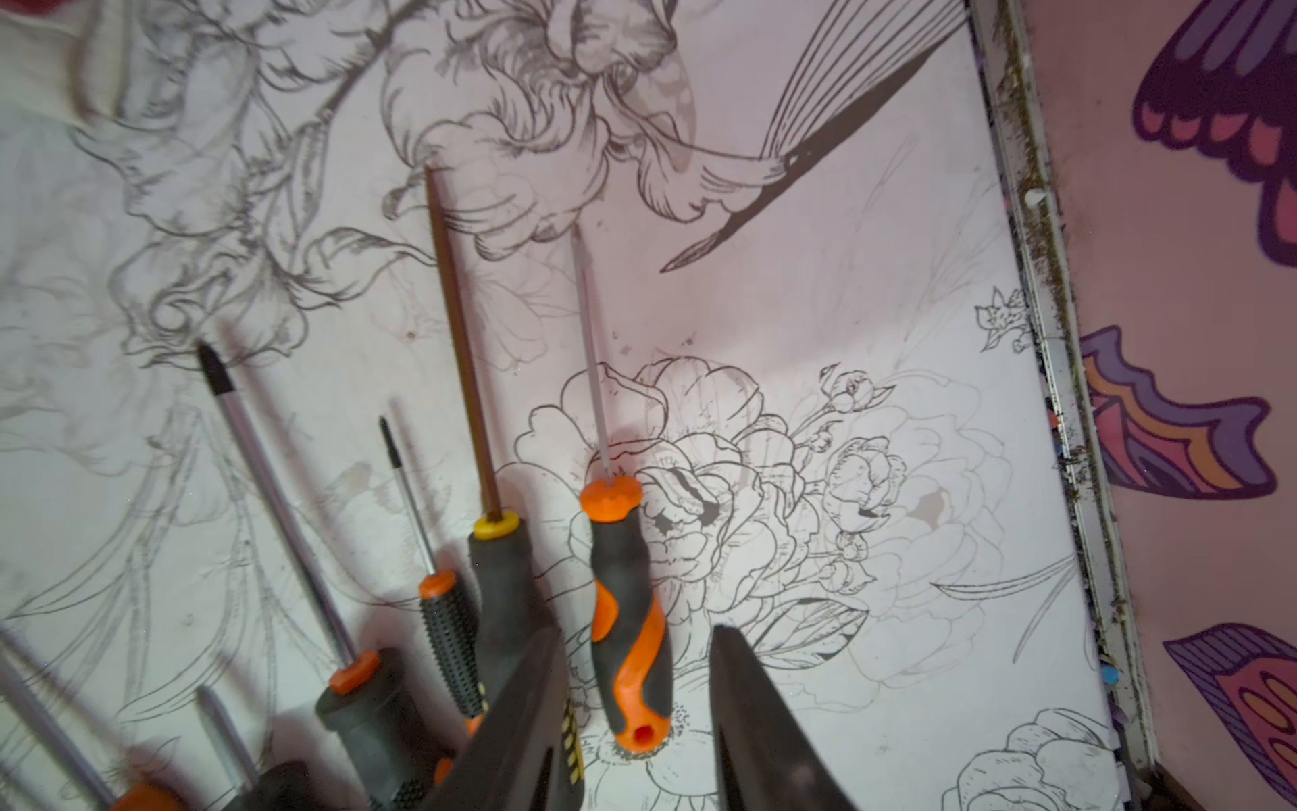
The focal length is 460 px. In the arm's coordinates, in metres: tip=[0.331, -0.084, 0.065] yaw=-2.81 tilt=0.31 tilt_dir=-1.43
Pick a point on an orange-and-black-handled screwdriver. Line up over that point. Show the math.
Orange-and-black-handled screwdriver: at (443, 601)
Going straight down, the gripper lands at: (632, 556)
Gap right in the picture ≈ -0.059 m
Gap up in the picture ≈ -0.017 m
Picture right, in the arm's axes = (cos(yaw), sin(yaw)) = (cos(-2.81), sin(-2.81)) = (-0.946, -0.326)
Picture up, in the arm's axes = (-sin(yaw), cos(yaw)) = (0.326, -0.946)
Move = gap right · picture right + gap up · picture up = -0.059 · (-0.946, -0.326) + (-0.017) · (0.326, -0.946) = (0.050, 0.035) m
Target = tip + move = (0.331, -0.084) + (0.050, 0.035) = (0.381, -0.049) m
Distance to move = √(0.050² + 0.035²) = 0.061 m
Lined up to begin with (within 0.02 m)? 0.061 ≥ 0.02, so no
